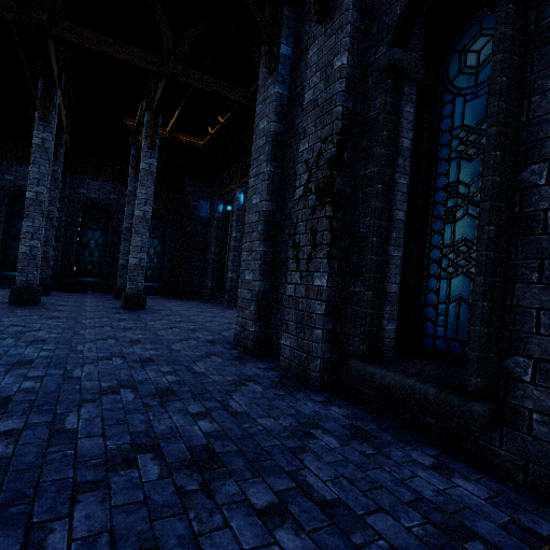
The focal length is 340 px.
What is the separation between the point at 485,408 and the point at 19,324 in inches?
329

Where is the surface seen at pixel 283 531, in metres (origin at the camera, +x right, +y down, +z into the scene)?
(0.05, 1.38, 1.86)

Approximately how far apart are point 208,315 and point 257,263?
6.18 m

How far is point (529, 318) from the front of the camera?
263 cm

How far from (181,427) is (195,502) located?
1030mm

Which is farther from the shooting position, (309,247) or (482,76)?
(309,247)

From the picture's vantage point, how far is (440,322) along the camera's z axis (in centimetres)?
377

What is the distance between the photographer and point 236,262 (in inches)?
654

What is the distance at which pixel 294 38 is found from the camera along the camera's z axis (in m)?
6.54

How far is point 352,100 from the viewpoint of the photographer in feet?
15.3

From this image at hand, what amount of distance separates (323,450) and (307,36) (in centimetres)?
656

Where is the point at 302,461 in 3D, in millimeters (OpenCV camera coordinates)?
(212, 1417, 2621)

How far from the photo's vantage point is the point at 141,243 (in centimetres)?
1177

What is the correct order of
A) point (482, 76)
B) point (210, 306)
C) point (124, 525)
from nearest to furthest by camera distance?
point (124, 525), point (482, 76), point (210, 306)

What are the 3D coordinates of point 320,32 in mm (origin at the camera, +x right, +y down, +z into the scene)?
(677, -3639, 5173)

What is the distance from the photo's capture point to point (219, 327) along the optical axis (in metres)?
9.33

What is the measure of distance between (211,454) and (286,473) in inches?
23.0

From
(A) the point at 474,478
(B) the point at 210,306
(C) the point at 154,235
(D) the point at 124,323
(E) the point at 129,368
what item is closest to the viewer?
(A) the point at 474,478

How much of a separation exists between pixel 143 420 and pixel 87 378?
1.46 metres

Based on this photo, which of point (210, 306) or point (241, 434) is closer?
point (241, 434)

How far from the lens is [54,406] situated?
3203 mm

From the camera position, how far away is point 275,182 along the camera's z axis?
6.46m

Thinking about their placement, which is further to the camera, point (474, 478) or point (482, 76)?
point (482, 76)
